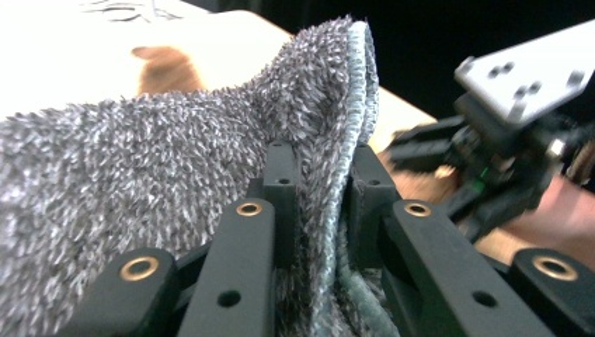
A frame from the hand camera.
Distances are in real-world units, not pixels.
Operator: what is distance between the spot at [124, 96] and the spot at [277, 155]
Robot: 12.8 in
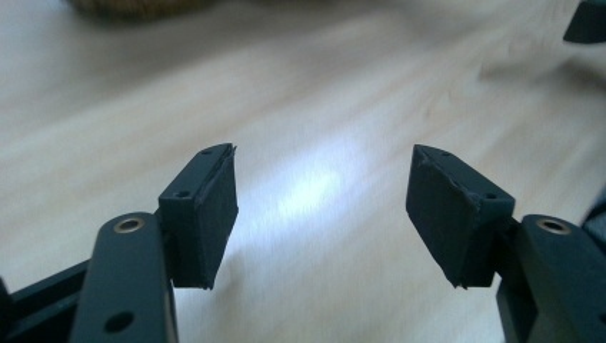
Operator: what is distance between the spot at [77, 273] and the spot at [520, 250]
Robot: 3.8 in
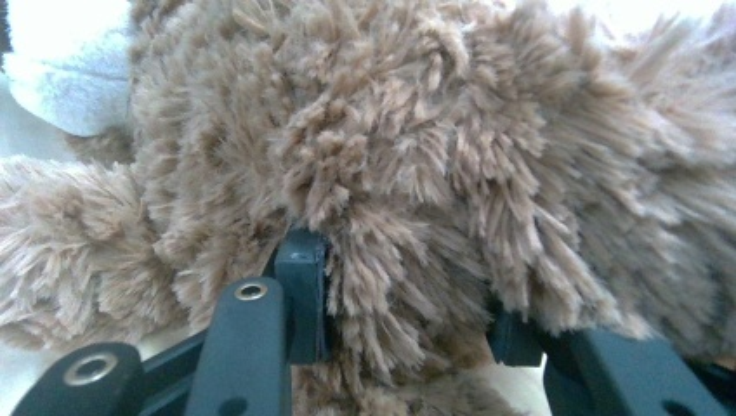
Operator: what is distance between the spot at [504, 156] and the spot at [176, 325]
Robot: 4.3 in
